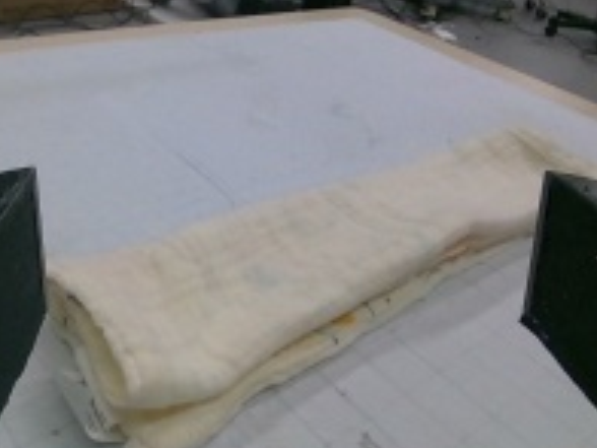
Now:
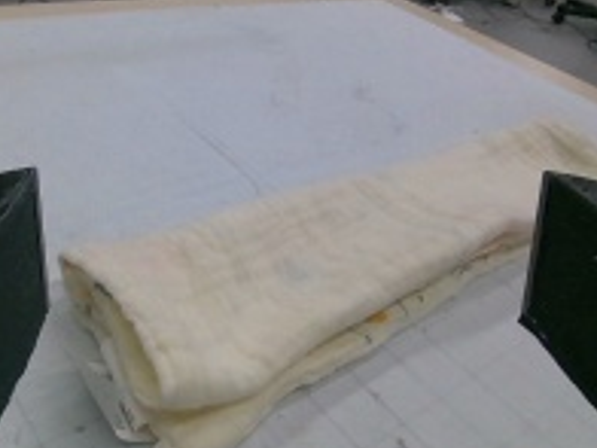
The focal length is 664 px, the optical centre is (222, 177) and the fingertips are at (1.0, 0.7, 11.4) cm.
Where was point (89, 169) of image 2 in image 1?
[69, 191]
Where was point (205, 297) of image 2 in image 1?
[175, 304]
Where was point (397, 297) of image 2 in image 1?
[363, 299]
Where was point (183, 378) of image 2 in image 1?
[148, 379]
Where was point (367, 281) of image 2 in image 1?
[332, 285]
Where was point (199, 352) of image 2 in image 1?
[166, 354]
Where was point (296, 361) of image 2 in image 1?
[263, 361]
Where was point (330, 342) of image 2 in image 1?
[297, 344]
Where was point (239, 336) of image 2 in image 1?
[207, 340]
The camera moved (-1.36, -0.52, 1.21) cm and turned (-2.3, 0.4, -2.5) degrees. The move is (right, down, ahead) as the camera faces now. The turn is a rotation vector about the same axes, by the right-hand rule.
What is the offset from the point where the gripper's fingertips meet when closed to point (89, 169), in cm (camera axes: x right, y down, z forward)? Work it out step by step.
Same point in image 1: (69, 191)
Lens distortion: small
Without the rotation = (69, 191) rotated by (2.3, -0.4, 2.5) degrees = (64, 158)
Shift in x = 64 - 89 = -25 px
Pixels from centre = 64 - 222 = -158 px
Depth = (focal length × move right - pixels from centre × move ahead) / shift = (664 × (-1.36) - (-158) × 1.21) / (-25) = (-903.04 - (-191.18)) / (-25) = -711.86 / (-25) = 28.5 cm
Right of the camera = (x - centre x) × depth / focal length = (89 - 222) × 28.5 / 664 = -5.7 cm
Down from the camera = (y - centre y) × depth / focal length = (169 - 177) × 28.5 / 664 = -0.3 cm
From the fingertips = (right, down, depth) - fingertips = (-5.7, -0.3, 28.5) - (1.0, 0.7, 11.4) = (-6.7, -1.0, 17.1) cm
Between the fingers? no
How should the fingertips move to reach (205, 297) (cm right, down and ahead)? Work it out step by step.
Same point in image 1: (175, 304)
Lens distortion: small
Without the rotation = (175, 304) rotated by (2.3, -0.4, 2.5) degrees = (166, 274)
Shift in x = 166 - 205 = -39 px
Pixels from centre = 166 - 222 = -56 px
Depth = (focal length × move right - pixels from centre × move ahead) / shift = (664 × (-1.36) - (-56) × 1.21) / (-39) = (-903.04 - (-67.76)) / (-39) = -835.28 / (-39) = 21.4 cm
Right of the camera = (x - centre x) × depth / focal length = (205 - 222) × 21.4 / 664 = -0.5 cm
Down from the camera = (y - centre y) × depth / focal length = (297 - 177) × 21.4 / 664 = 3.9 cm
From the fingertips = (right, down, depth) - fingertips = (-0.5, 3.9, 21.4) - (1.0, 0.7, 11.4) = (-1.5, 3.2, 10.0) cm
Between the fingers? no
